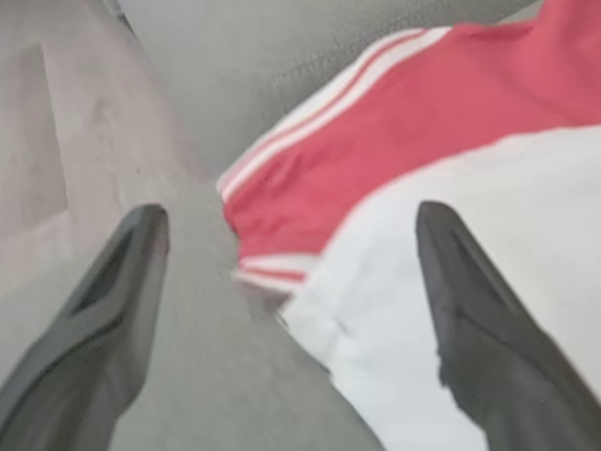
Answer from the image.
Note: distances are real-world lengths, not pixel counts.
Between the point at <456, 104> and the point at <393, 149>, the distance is 1.3 in.
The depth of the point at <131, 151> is 46.6 in.
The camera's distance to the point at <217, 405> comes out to 7.7 in.
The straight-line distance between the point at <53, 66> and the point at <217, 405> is 69.8 in.
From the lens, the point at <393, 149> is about 9.6 in away.
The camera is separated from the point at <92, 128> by 52.5 in.
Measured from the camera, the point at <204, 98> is 22.8 in away.
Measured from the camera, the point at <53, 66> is 69.0 in away.
